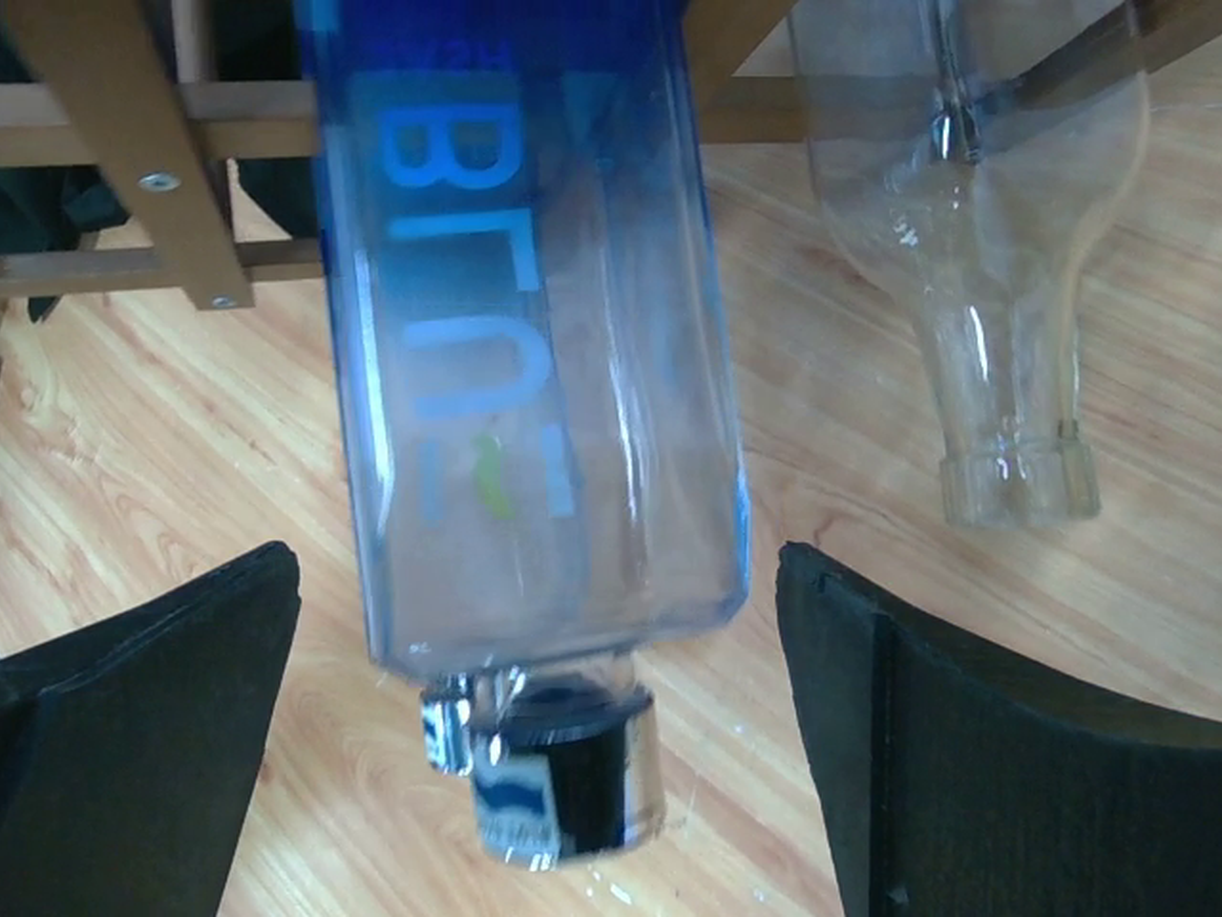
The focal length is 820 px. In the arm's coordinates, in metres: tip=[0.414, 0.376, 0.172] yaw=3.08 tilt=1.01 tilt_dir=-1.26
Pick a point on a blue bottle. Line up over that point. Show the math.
Blue bottle: at (545, 469)
Where the gripper would land: (536, 561)
Gap right in the picture ≈ 0.015 m
Gap up in the picture ≈ 0.016 m
Picture right, in the arm's axes = (cos(yaw), sin(yaw)) = (cos(3.08), sin(3.08)) = (-0.998, 0.062)
Picture up, in the arm's axes = (-sin(yaw), cos(yaw)) = (-0.062, -0.998)
Move = gap right × picture right + gap up × picture up = 0.015 × (-0.998, 0.062) + 0.016 × (-0.062, -0.998) = (-0.016, -0.015) m
Goal = tip + move = (0.414, 0.376) + (-0.016, -0.015) = (0.398, 0.361) m
Length of the move = √((-0.016)² + (-0.015)²) = 0.022 m
Lined up before the move (within 0.02 m)? 0.022 ≥ 0.02, so no
